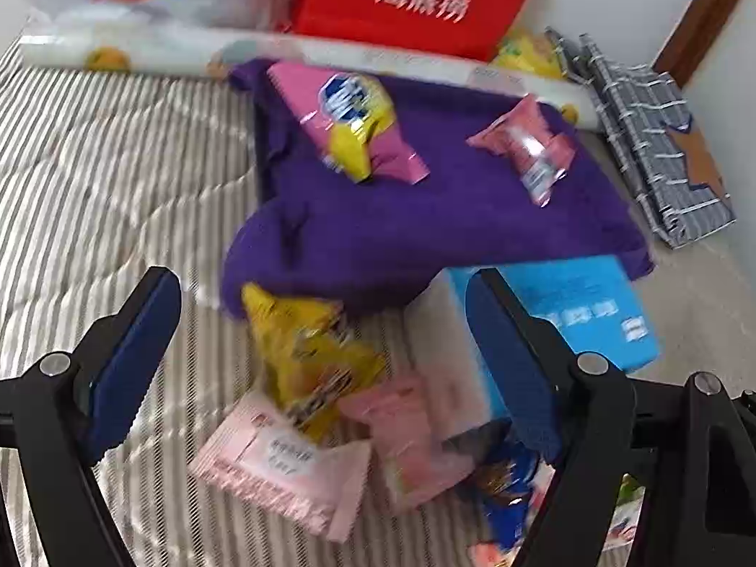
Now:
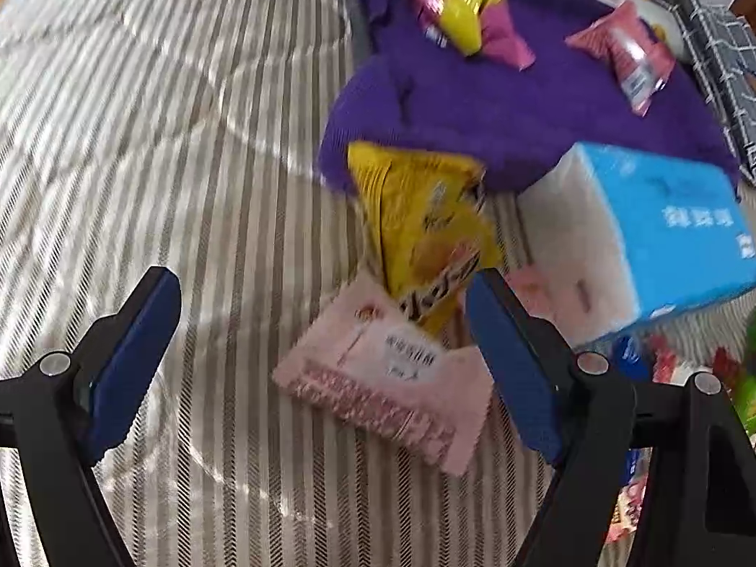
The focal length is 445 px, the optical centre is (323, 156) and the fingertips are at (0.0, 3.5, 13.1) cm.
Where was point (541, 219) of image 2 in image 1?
[422, 330]
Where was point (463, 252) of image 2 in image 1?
[332, 373]
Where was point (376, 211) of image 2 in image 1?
[263, 341]
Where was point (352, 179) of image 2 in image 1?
[246, 313]
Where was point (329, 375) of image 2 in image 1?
[231, 468]
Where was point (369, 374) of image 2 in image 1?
[261, 467]
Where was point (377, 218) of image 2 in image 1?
[265, 346]
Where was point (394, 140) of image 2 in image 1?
[276, 282]
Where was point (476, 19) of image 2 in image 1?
[363, 150]
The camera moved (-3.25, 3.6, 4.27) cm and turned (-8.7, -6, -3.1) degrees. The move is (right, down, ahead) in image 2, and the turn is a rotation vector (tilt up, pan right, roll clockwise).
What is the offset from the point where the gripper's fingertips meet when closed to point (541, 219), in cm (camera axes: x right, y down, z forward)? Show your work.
In image 1: (422, 330)
Lens distortion: too large to triangulate
Estimated depth ≈ 20.2 cm
Right of the camera ≈ 10.9 cm
Down from the camera ≈ 3.2 cm
From the fingertips = (right, down, depth) − fingertips = (10.9, 3.2, 20.2) − (0.0, 3.5, 13.1) = (10.9, -0.3, 7.1) cm
Would the fingertips close on that exact spot? no
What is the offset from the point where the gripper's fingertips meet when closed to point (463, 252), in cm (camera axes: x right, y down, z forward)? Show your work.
In image 1: (332, 373)
Lens distortion: too large to triangulate
Estimated depth ≈ 16.0 cm
Right of the camera ≈ 5.3 cm
Down from the camera ≈ 3.6 cm
From the fingertips = (right, down, depth) − fingertips = (5.3, 3.6, 16.0) − (0.0, 3.5, 13.1) = (5.3, 0.1, 2.9) cm
Would the fingertips close on that exact spot? no
